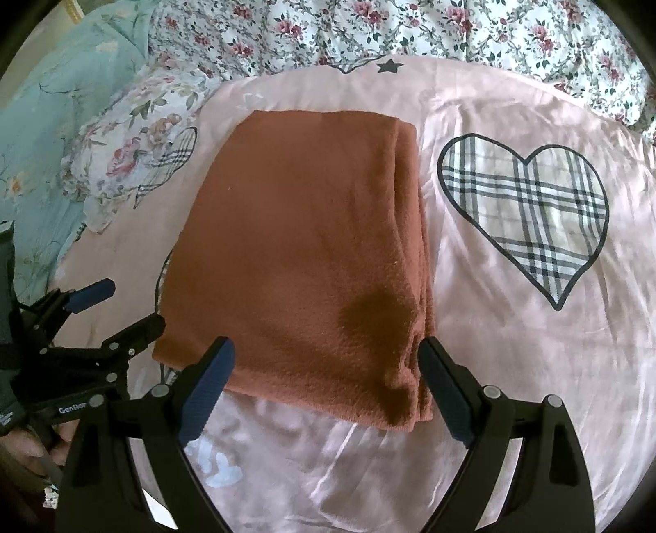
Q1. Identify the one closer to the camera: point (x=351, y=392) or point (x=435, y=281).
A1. Point (x=351, y=392)

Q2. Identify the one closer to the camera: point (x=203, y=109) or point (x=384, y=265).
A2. Point (x=384, y=265)

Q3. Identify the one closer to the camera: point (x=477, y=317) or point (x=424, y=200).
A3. Point (x=477, y=317)

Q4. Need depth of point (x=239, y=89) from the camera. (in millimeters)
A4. Roughly 396 millimeters

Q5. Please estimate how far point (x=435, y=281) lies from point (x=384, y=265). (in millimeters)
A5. Roughly 57 millimeters

